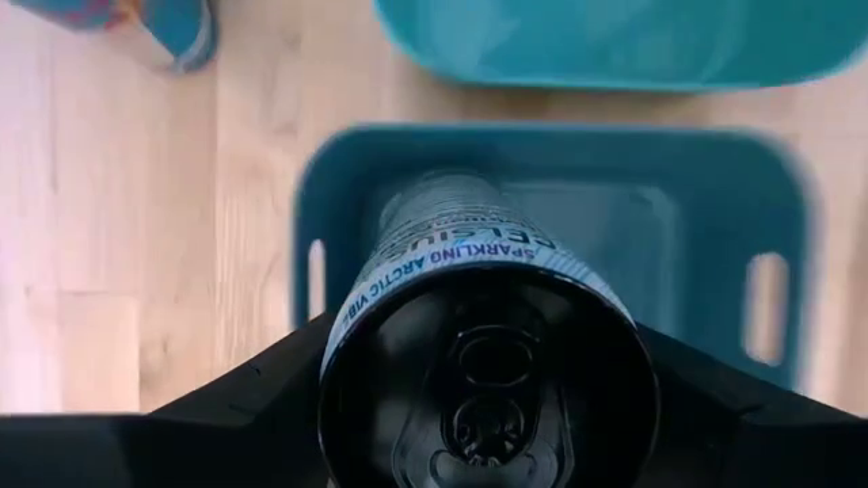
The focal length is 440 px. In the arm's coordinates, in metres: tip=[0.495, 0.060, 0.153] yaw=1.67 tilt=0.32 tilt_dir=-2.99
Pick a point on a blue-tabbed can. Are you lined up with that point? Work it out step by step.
Blue-tabbed can: pixel (164, 29)
Where the gripper would land: (478, 325)
Error right in the image ~ -0.141 m
Error up in the image ~ 0.121 m
Image right, in the arm's axes = (cos(yaw), sin(yaw)) = (cos(1.67), sin(1.67)) = (-0.099, 0.995)
Image up, in the arm's axes = (-sin(yaw), cos(yaw)) = (-0.995, -0.099)
Move = error right * image right + error up * image up = -0.141 * (-0.099, 0.995) + 0.121 * (-0.995, -0.099) = (-0.106, -0.152) m
Goal = tip + move = (0.495, 0.060) + (-0.106, -0.152) = (0.389, -0.092) m
Length of the move = sqrt((-0.106)**2 + (-0.152)**2) = 0.185 m
Lined up (within 0.02 m)? 0.185 >= 0.02, so no
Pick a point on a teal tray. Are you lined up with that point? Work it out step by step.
Teal tray: pixel (670, 202)
Where the gripper would land: (478, 325)
Error right in the image ~ 0.111 m
Error up in the image ~ 0.039 m
Image right, in the arm's axes = (cos(yaw), sin(yaw)) = (cos(1.67), sin(1.67)) = (-0.099, 0.995)
Image up, in the arm's axes = (-sin(yaw), cos(yaw)) = (-0.995, -0.099)
Move = error right * image right + error up * image up = 0.111 * (-0.099, 0.995) + 0.039 * (-0.995, -0.099) = (-0.050, 0.107) m
Goal = tip + move = (0.495, 0.060) + (-0.050, 0.107) = (0.445, 0.167) m
Length of the move = sqrt((-0.050)**2 + 0.107**2) = 0.118 m
Lined up (within 0.02 m)? 0.118 >= 0.02, so no
